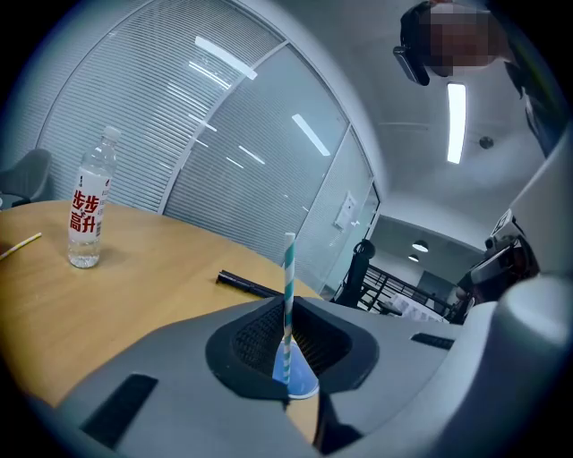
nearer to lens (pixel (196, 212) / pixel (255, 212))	Pixel (196, 212)
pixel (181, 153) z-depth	0.581 metres
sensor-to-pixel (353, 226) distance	2.002 metres
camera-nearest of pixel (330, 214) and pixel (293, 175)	Pixel (293, 175)
